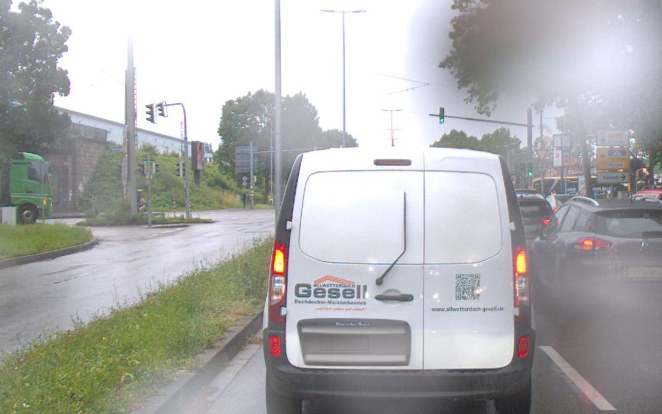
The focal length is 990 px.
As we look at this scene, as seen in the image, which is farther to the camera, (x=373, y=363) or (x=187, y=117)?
(x=187, y=117)

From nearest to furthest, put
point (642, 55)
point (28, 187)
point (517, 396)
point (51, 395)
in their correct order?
1. point (517, 396)
2. point (51, 395)
3. point (642, 55)
4. point (28, 187)

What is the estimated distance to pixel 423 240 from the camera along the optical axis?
5970mm

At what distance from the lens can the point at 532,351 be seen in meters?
5.99

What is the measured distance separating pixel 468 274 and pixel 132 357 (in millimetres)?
3371

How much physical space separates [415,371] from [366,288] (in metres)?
0.56

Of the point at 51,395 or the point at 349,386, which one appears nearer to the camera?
the point at 349,386

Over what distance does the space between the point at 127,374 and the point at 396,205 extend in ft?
8.55

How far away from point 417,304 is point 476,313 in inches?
14.4

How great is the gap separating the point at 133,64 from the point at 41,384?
1881 inches

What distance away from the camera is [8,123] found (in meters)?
32.2

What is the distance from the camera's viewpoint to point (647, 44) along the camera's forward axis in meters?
32.7

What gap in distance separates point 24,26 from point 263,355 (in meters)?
27.7

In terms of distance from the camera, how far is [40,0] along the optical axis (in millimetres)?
32224

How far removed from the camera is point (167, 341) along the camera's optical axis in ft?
26.4

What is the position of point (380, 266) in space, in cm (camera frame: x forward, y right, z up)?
(600, 30, -34)

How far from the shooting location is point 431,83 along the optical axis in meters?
5.99

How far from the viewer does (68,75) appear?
32035 mm

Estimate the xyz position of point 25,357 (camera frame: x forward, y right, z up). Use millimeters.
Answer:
(8774, -2596, -1219)

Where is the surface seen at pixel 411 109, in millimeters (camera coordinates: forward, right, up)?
(5958, 484, 559)

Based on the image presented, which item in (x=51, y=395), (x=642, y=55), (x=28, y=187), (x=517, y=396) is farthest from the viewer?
(x=28, y=187)

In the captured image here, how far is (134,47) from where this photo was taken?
53.5 metres

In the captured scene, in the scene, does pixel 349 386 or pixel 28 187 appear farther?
pixel 28 187
